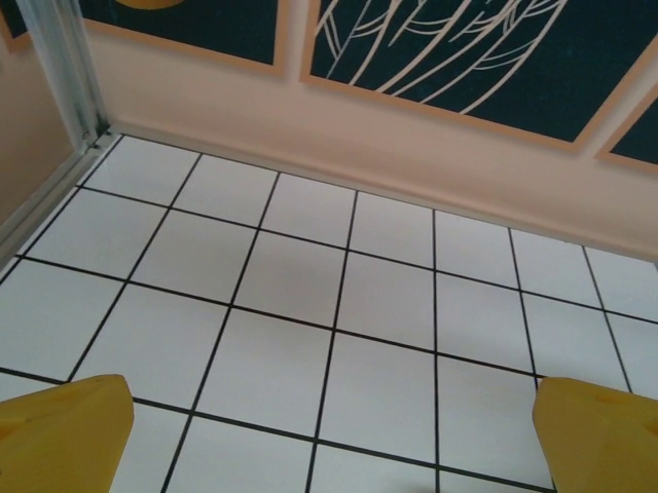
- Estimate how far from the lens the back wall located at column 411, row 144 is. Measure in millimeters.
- about 493 mm
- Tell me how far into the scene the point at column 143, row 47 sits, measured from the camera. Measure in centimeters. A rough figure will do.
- about 46 cm
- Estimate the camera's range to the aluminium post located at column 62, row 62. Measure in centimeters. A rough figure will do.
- about 46 cm
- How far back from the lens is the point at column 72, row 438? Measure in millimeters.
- about 74 mm
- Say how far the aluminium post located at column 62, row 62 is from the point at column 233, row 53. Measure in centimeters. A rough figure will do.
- about 20 cm
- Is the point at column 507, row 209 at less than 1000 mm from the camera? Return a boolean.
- true
